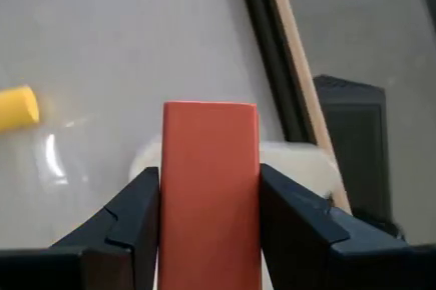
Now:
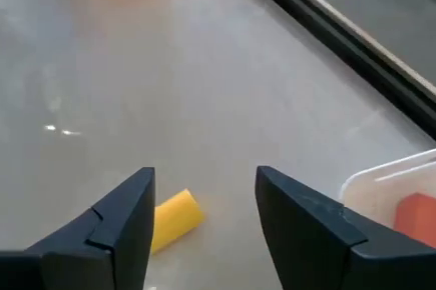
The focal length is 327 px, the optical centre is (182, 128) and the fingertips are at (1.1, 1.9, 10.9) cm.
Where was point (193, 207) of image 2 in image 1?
[24, 107]
